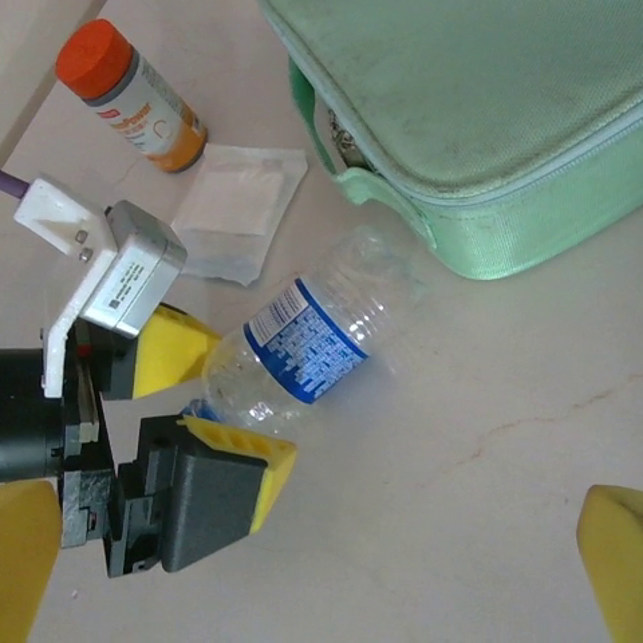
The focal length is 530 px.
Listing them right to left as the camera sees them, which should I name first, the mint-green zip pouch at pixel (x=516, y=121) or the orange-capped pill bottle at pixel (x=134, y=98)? The mint-green zip pouch
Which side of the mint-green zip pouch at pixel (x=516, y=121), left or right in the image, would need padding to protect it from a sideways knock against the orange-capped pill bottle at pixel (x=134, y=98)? Left
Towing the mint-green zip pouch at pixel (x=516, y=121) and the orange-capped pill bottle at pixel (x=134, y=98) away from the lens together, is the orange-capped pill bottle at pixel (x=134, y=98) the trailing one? No
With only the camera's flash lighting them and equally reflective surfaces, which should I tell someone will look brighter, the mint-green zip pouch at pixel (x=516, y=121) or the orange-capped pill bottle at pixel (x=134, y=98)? The mint-green zip pouch
